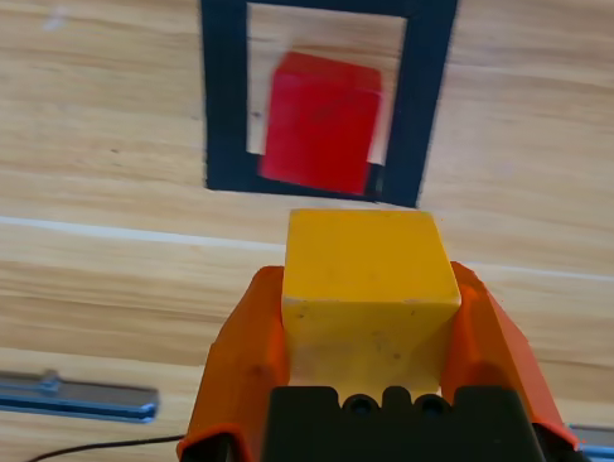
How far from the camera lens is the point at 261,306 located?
11.9cm

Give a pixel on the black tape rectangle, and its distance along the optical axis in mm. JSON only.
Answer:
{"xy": [226, 76], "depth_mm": 215}

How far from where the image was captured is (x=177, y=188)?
9.59 inches

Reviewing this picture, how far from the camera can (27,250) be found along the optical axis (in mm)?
269

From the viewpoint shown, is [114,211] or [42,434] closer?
[114,211]

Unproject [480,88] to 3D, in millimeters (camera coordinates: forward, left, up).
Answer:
(207, -74, 60)

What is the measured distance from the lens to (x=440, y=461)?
0.07 metres

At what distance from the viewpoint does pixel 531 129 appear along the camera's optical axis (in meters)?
0.21

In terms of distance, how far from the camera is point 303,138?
18.2cm

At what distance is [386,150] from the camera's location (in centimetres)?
22.5

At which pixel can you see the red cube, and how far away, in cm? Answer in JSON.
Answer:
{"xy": [319, 123], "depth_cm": 17.8}

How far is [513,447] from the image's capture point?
0.220ft

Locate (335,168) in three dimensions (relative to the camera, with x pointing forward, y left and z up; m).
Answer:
(0.187, -0.011, 0.023)

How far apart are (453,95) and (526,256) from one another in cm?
9.3

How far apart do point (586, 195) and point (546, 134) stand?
38mm

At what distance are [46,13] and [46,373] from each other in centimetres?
21.3

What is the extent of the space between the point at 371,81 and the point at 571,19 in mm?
86

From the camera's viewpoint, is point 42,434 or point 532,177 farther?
point 42,434

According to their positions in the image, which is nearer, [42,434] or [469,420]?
[469,420]

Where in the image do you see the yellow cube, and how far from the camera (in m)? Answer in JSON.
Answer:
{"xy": [368, 285], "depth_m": 0.114}
